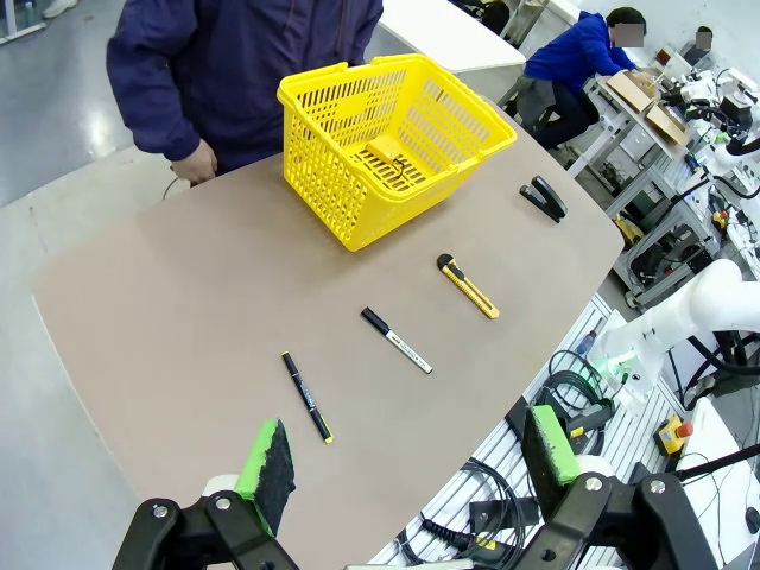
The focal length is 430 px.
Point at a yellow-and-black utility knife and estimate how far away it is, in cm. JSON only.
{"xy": [467, 285], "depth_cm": 73.4}
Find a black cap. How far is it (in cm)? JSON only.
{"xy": [375, 320], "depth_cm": 63.8}
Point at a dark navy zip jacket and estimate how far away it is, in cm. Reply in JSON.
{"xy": [238, 59], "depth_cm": 61.5}
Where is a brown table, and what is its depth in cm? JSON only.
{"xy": [178, 321], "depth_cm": 53.1}
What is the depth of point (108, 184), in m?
1.498
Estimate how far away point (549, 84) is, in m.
2.452
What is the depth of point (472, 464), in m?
0.750
